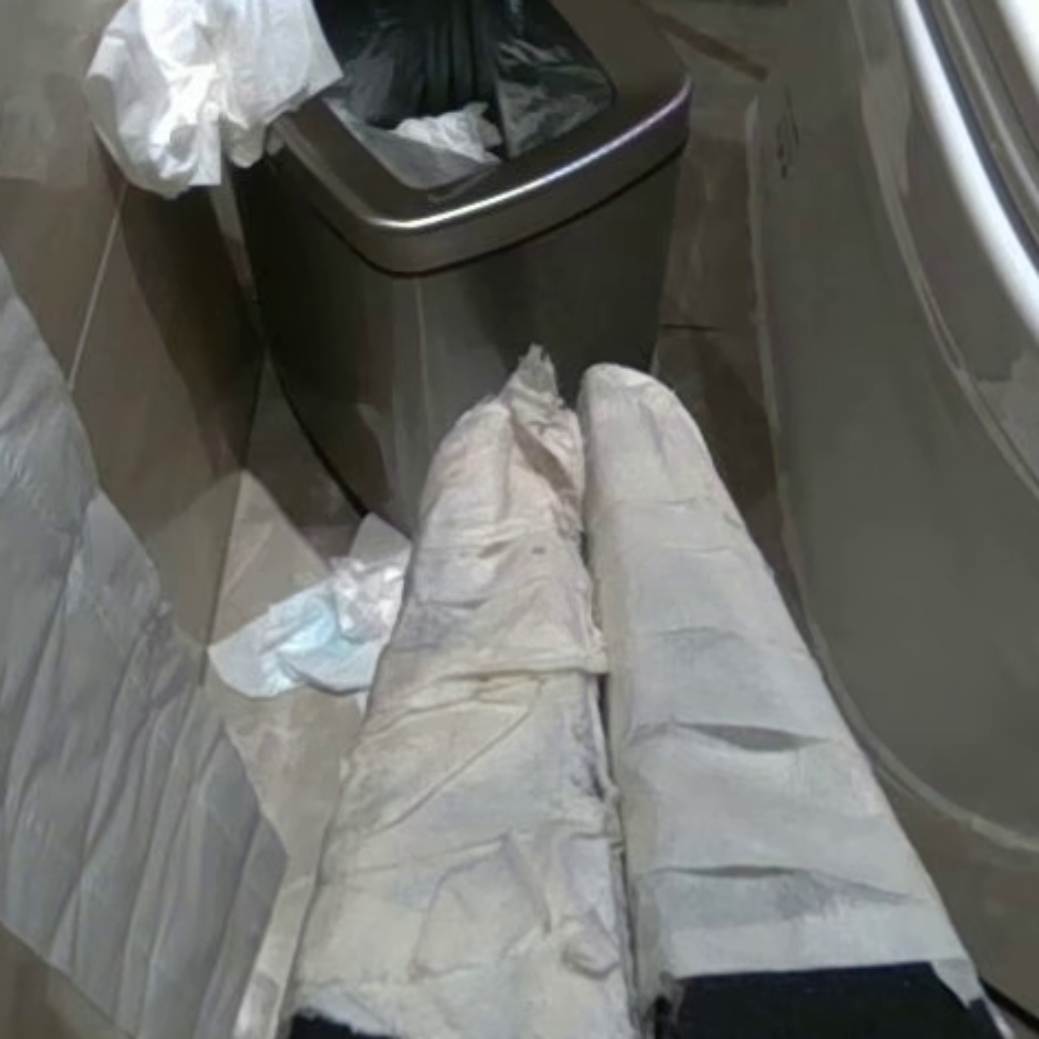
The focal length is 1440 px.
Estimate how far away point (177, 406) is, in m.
0.75
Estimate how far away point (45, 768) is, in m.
0.32
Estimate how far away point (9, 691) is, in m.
0.30
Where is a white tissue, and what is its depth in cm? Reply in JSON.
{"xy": [217, 60], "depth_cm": 63.4}
